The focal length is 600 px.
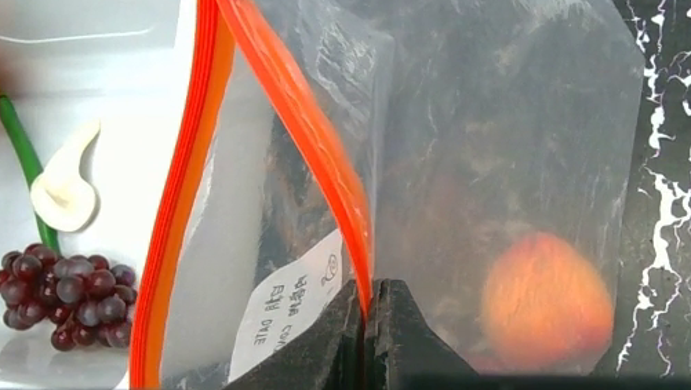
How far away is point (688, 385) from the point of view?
3.2 centimetres

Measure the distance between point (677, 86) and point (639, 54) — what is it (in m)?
0.034

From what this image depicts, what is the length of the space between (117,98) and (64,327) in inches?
8.36

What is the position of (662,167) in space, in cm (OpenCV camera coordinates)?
(21.0, -1.9, 37.9)

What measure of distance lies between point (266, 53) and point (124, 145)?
478mm

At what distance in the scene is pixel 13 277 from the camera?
0.507 m

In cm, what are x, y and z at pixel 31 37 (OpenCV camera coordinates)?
(-27.4, -13.7, 55.5)

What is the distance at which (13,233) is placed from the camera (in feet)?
1.960

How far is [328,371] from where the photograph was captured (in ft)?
0.286

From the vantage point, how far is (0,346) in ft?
1.838

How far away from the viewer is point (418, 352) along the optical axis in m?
0.094

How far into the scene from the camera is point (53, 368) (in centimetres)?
49.3

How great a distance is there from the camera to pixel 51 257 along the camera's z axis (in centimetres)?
51.3

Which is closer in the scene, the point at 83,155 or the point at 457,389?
the point at 457,389

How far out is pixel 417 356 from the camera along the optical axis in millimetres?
92

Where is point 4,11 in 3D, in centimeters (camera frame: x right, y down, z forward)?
(-27.1, -14.6, 51.0)

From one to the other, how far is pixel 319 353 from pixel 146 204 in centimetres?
47.7

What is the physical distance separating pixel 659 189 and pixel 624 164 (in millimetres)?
28

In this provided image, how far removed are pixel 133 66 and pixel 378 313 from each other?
517 mm
